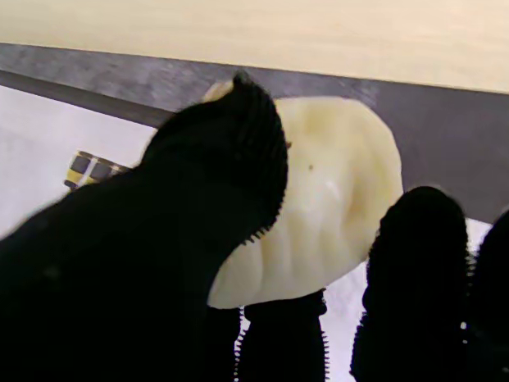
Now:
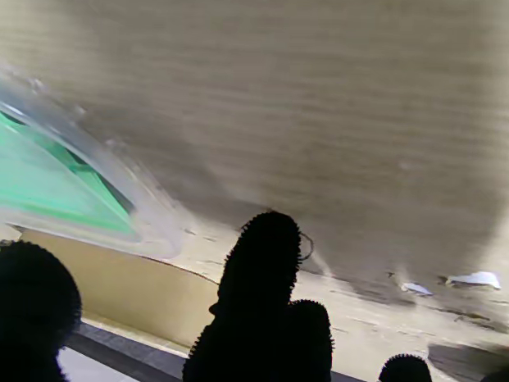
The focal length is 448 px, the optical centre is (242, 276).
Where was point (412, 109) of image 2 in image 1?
out of view
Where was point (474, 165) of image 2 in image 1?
out of view
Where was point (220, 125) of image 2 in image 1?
out of view
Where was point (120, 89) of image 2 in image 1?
out of view
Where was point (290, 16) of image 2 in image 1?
out of view
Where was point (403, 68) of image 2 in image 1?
out of view
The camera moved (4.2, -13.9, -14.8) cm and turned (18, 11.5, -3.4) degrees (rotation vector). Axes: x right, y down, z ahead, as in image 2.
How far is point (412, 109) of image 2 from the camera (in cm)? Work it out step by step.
Match in image 1: out of view, so can't triangulate
Depth by eye ≈ 6.6 cm
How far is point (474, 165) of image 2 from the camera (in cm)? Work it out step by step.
Match in image 1: out of view, so can't triangulate
Depth by eye ≈ 7.2 cm
